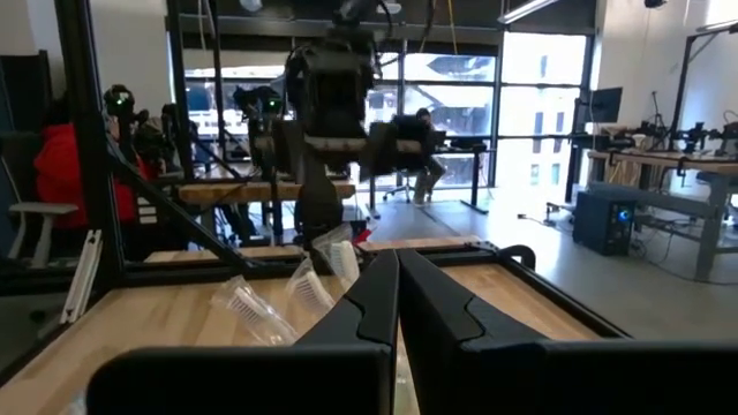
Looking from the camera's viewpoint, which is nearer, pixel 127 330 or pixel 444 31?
pixel 127 330

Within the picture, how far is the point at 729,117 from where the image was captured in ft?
10.428

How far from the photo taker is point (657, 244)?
118.46 inches

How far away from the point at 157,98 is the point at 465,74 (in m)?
3.427

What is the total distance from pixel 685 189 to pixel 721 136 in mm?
580

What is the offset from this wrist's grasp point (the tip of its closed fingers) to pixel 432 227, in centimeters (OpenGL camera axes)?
(65.4, -21.7, -367.0)

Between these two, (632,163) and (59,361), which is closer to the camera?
(59,361)

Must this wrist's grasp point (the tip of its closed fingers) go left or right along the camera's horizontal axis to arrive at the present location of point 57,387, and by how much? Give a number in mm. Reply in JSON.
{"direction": "left", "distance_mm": 345}

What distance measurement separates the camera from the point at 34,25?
9.411ft

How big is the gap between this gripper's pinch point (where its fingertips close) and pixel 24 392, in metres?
0.505

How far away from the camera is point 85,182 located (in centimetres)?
59.6

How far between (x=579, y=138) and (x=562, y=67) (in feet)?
4.183

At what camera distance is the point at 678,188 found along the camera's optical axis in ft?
9.898

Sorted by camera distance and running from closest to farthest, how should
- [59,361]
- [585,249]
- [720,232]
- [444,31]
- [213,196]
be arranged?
[59,361], [213,196], [720,232], [585,249], [444,31]

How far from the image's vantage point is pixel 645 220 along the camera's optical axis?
304.4 cm

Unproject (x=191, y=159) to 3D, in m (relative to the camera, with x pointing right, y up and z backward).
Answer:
(-0.823, 0.209, -1.762)

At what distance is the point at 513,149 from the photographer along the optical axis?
4789 mm

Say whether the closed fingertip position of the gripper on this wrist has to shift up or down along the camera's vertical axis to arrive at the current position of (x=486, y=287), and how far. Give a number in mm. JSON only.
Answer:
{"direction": "down", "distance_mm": 127}

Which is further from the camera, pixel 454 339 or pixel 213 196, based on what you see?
pixel 213 196

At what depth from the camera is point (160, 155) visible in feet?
5.519

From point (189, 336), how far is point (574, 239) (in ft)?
11.760

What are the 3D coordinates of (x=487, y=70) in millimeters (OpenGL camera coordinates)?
(1497, 1656, -4650)

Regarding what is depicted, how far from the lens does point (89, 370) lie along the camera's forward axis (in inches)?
16.93

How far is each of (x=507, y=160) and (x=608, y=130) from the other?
125.2 cm

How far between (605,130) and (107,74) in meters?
4.792

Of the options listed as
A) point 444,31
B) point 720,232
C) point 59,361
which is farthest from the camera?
point 444,31

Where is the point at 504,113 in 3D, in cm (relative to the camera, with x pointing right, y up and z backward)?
(174.9, 115.1, -475.8)
